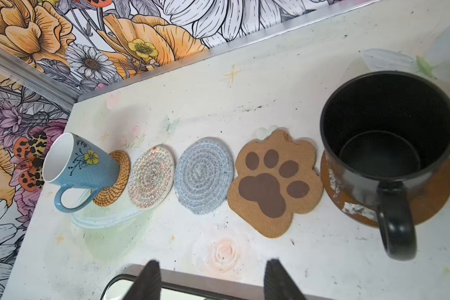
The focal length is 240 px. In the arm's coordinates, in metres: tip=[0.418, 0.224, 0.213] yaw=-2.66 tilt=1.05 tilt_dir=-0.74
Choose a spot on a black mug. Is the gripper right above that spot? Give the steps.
Black mug: at (388, 133)
Going straight down, the gripper lands at: (309, 272)
Error right in the picture ≈ 0.105 m
Error up in the picture ≈ 0.116 m
Picture right, in the arm's axes = (cos(yaw), sin(yaw)) = (cos(-2.66), sin(-2.66)) = (-0.886, -0.463)
Picture up, in the arm's axes = (-sin(yaw), cos(yaw)) = (0.463, -0.886)
Move = error right · picture right + error up · picture up = 0.105 · (-0.886, -0.463) + 0.116 · (0.463, -0.886) = (-0.039, -0.151) m
Goal = tip + move = (0.418, 0.224) + (-0.039, -0.151) = (0.379, 0.073) m
Length of the move = √((-0.039)² + (-0.151)²) = 0.156 m
Lined up (within 0.02 m)? 0.156 ≥ 0.02, so no
